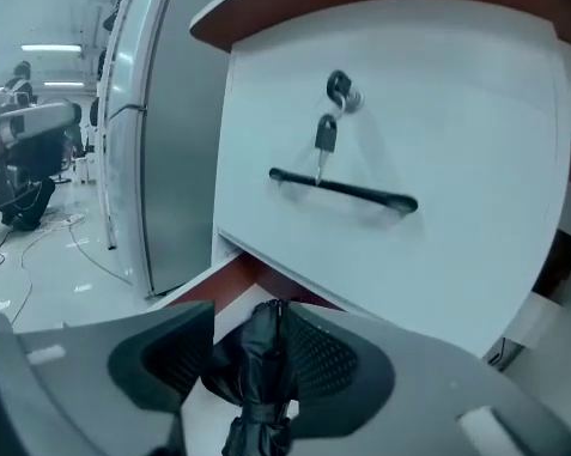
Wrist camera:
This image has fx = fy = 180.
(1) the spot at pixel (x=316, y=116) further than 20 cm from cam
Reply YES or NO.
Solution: NO
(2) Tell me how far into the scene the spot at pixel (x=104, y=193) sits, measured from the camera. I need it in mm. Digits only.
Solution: 634
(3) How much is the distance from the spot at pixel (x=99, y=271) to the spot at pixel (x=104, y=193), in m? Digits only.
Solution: 0.404
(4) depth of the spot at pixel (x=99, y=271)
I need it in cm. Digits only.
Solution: 59.6
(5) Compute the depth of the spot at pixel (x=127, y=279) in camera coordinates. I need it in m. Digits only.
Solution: 0.596
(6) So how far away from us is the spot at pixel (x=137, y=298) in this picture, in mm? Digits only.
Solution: 531
